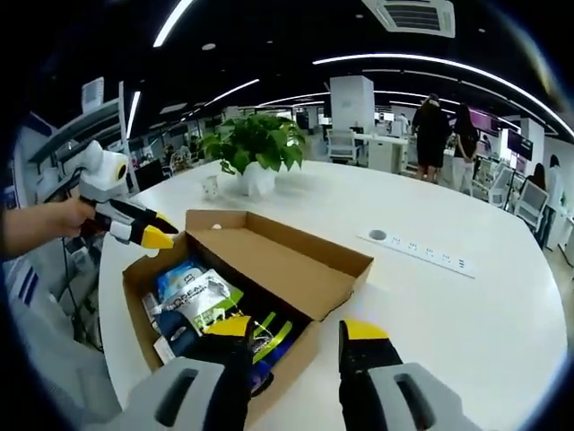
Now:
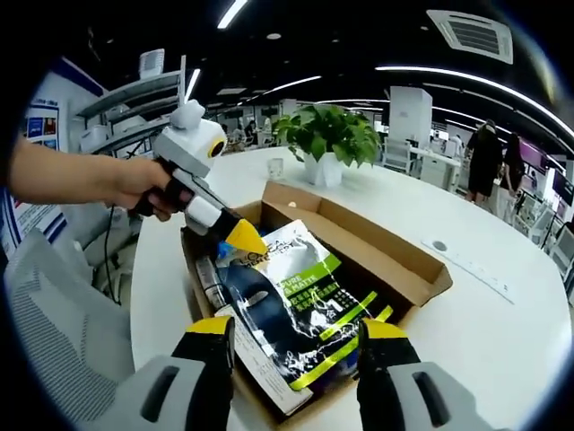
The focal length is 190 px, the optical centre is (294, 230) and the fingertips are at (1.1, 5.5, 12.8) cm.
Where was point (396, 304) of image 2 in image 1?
[296, 320]
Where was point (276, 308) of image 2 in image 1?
[192, 337]
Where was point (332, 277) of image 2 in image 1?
[236, 307]
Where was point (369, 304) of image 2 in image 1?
[269, 324]
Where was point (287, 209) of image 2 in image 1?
[211, 233]
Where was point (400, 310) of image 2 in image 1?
[300, 324]
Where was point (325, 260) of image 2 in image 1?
[230, 295]
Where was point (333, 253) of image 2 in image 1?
[238, 286]
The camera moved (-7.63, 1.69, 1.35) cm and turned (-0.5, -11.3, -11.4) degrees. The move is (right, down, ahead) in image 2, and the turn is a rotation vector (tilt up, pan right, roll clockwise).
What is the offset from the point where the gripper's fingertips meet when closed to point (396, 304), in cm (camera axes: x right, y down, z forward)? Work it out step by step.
In image 1: (296, 320)
Lens distortion: too large to triangulate
Depth by eye ≈ 15.4 cm
Right of the camera ≈ 9.8 cm
Down from the camera ≈ 7.1 cm
Offset = (right, down, depth) - fingertips = (9.8, 7.1, 15.4) - (1.1, 5.5, 12.8) = (8.7, 1.6, 2.6) cm
Would the fingertips close on that exact spot? no
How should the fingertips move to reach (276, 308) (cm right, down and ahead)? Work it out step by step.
In image 1: (192, 337)
Lens distortion: too large to triangulate
Depth by eye ≈ 16.5 cm
Right of the camera ≈ -1.7 cm
Down from the camera ≈ 7.2 cm
Offset = (right, down, depth) - fingertips = (-1.7, 7.2, 16.5) - (1.1, 5.5, 12.8) = (-2.8, 1.7, 3.7) cm
Would the fingertips close on that exact spot? no
